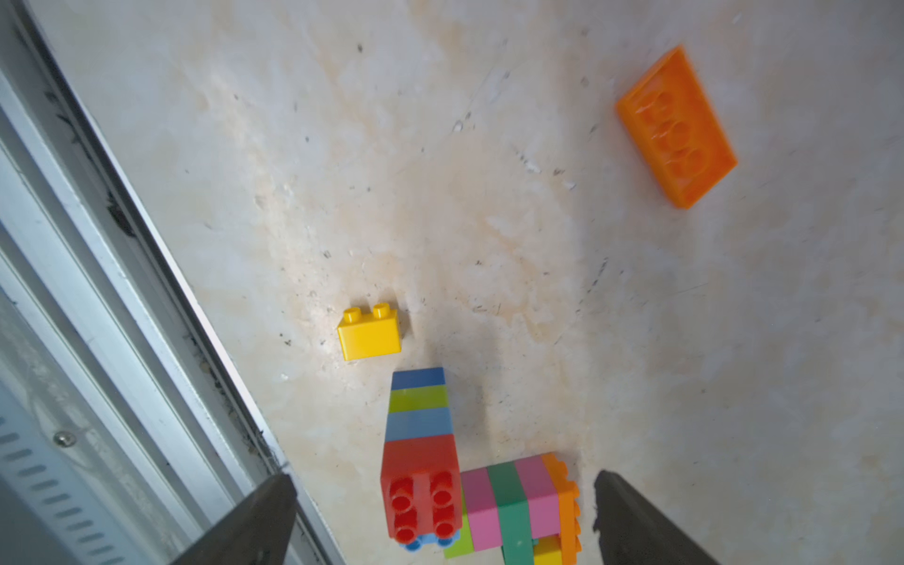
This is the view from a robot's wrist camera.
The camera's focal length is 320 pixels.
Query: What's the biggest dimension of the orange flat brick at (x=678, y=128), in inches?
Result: 2.6 in.
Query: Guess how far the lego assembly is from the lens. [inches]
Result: 7.6 in.
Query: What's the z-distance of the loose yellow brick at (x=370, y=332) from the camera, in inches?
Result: 6.6 in.
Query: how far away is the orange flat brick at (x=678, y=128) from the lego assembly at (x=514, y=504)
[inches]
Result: 8.2 in.
